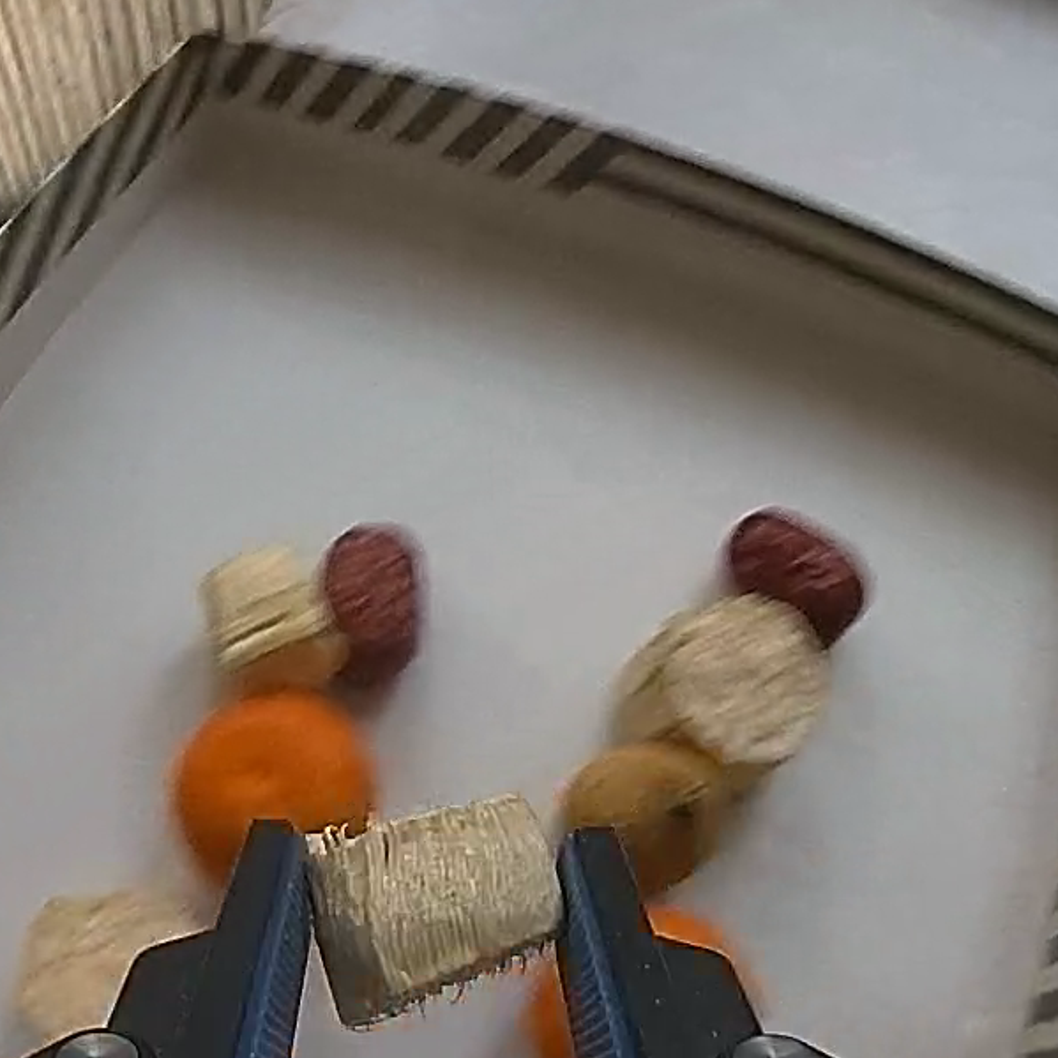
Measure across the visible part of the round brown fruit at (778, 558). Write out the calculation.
Actual span ~ 2.7 cm
Edges: (732, 529), (861, 610)
Span in pixels = sqrt((861 - 732)**2 + (610 - 529)**2) = 152 px
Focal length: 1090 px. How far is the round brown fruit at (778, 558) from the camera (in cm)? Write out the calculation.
Depth = focal length * actual span / span in pixels = 1090 * 2.7 / 152 = 19.4 cm
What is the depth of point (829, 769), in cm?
18.1
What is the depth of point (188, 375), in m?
0.215
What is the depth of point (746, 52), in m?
0.279
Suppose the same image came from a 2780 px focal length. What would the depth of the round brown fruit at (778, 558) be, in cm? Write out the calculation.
Depth = focal length * actual span / span in pixels = 2780 * 2.7 / 152 = 49.4 cm
